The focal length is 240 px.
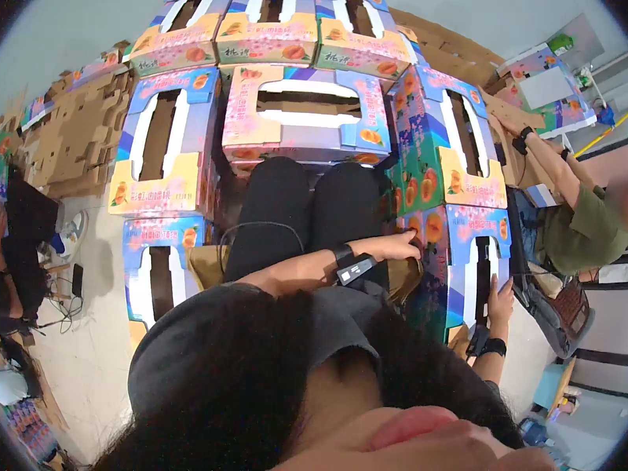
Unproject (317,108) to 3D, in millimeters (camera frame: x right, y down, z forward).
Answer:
(9, -347, 592)

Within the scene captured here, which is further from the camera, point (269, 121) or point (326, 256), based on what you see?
point (269, 121)

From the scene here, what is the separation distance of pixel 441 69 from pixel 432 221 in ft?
3.665

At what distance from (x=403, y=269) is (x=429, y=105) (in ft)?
1.337

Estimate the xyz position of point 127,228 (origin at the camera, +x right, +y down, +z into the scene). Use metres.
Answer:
(-0.491, -0.016, 0.492)

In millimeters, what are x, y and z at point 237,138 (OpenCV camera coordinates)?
(-169, -213, 481)

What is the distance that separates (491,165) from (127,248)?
974mm

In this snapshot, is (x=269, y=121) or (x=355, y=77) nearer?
(x=269, y=121)

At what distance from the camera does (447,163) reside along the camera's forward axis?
1.495ft

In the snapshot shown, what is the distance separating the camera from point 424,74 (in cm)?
47.5

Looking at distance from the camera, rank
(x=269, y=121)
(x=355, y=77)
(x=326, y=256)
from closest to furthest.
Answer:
(x=326, y=256) → (x=269, y=121) → (x=355, y=77)

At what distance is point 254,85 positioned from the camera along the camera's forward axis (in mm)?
490

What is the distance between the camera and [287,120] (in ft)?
1.633

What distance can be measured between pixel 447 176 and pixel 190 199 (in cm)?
55.0

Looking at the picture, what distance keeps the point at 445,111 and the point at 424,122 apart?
74 mm

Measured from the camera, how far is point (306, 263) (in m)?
0.412

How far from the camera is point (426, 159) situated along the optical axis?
0.509m

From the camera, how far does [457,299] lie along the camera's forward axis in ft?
1.459

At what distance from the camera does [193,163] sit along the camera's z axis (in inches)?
18.07

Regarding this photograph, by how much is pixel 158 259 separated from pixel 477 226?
77.5 cm

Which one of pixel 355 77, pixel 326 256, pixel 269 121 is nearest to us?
pixel 326 256

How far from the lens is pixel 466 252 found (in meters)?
0.450
